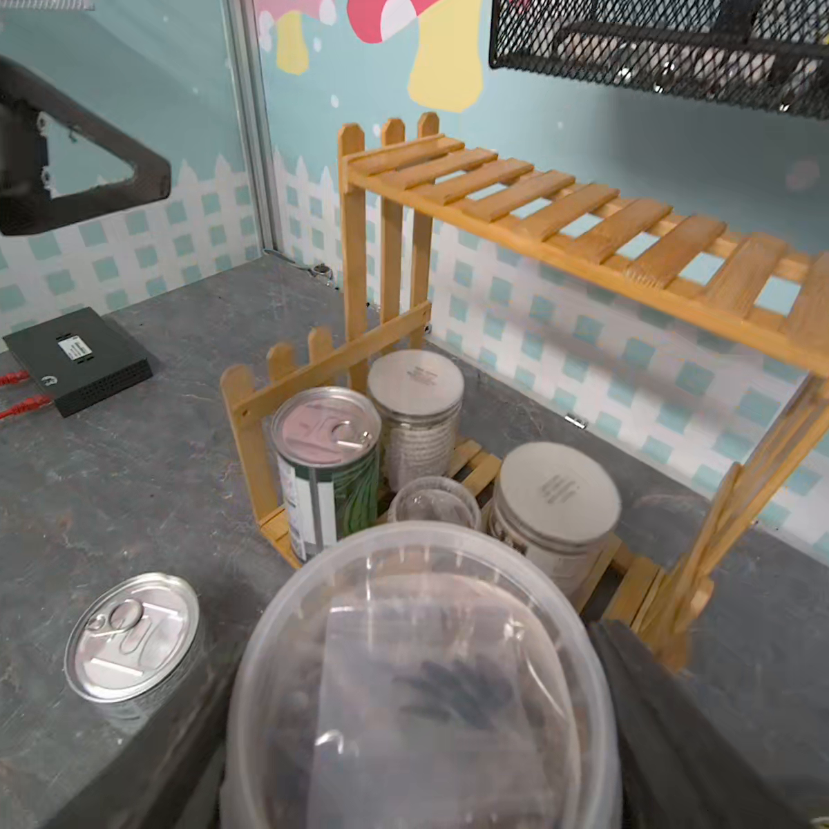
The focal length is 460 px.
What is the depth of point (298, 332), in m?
0.656
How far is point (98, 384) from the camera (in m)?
0.521
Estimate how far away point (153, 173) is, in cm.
20.5
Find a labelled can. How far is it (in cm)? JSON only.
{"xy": [328, 421], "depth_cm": 33.1}
